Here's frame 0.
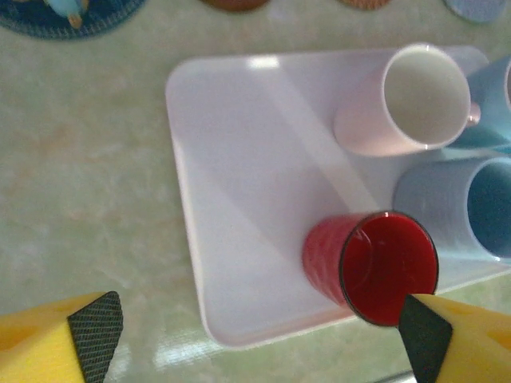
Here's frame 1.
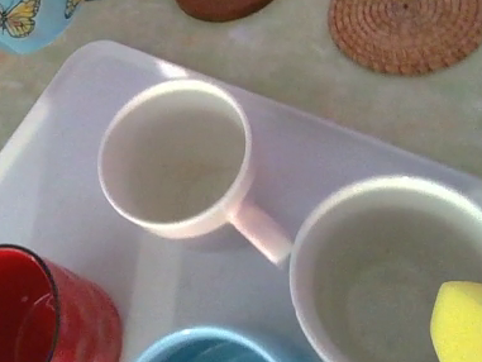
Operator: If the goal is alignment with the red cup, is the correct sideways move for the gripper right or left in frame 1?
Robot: left
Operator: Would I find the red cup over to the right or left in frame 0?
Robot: right
